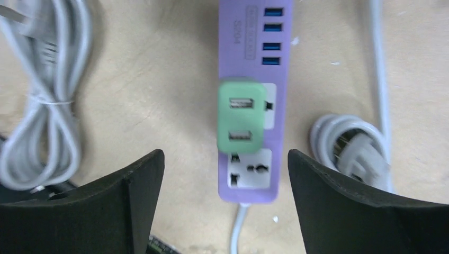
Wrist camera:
Question: For my lab report, what is the width of the green plug at pixel (x=241, y=116)? [centimetres]
Answer: 2.6 centimeters

Question: What size is the green plug at pixel (x=241, y=116) along its longest edge? [centimetres]
Answer: 4.1 centimeters

Question: Straight-line distance, the green plug at pixel (x=241, y=116) to the purple power strip at pixel (x=249, y=58)? [centimetres]
Answer: 5.0 centimeters

